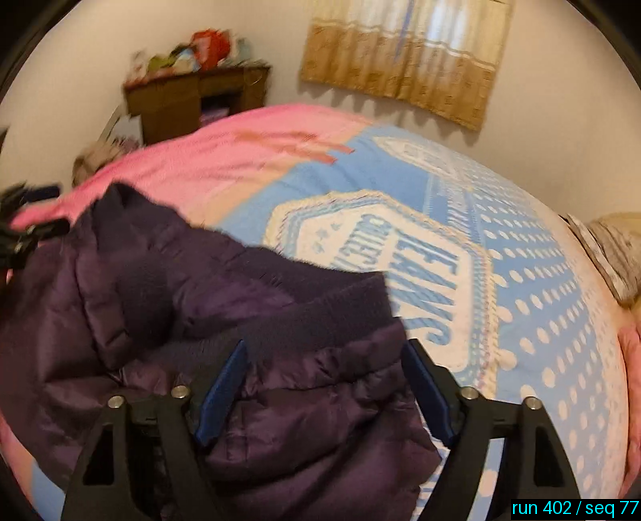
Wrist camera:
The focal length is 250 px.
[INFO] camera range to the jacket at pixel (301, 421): 11 centimeters.
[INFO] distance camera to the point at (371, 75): 131 centimeters.
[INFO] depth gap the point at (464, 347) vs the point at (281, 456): 12 centimeters.
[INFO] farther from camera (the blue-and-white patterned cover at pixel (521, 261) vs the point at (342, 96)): The point at (342, 96).
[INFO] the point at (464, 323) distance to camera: 24 centimeters.
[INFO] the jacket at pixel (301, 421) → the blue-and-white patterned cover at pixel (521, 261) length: 48 centimeters.
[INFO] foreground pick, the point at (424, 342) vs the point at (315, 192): The point at (424, 342).
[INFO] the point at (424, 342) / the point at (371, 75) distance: 187 centimeters.
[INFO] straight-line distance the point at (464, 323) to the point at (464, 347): 3 centimeters.
